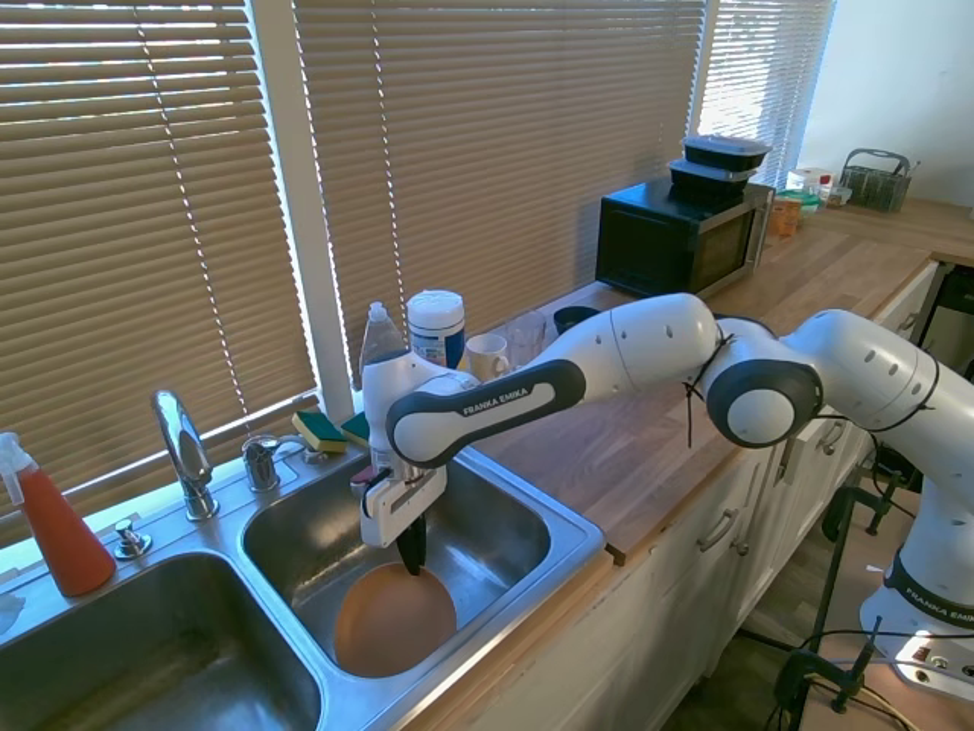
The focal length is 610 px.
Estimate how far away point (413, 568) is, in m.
0.956
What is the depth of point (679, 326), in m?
0.718
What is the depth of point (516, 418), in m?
0.741
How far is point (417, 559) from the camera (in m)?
0.950
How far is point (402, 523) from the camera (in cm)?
89.3
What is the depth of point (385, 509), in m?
0.852
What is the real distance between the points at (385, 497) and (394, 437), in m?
0.126
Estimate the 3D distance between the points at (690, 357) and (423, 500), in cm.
46.0
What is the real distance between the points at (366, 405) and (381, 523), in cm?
16.4
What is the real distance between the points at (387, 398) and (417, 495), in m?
0.176
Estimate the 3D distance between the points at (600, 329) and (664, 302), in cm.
8.2
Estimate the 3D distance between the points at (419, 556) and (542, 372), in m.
0.404
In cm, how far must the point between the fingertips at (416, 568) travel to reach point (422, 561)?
1.7
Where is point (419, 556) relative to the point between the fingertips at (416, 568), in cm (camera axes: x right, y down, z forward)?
0.6, -2.3, -1.4
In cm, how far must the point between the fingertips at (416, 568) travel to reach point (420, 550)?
3.4
